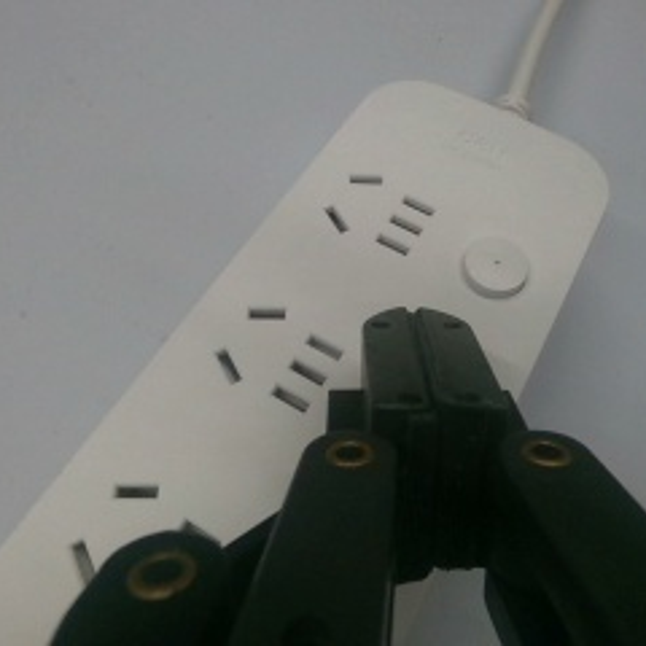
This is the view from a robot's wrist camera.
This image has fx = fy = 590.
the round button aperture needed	1.5cm
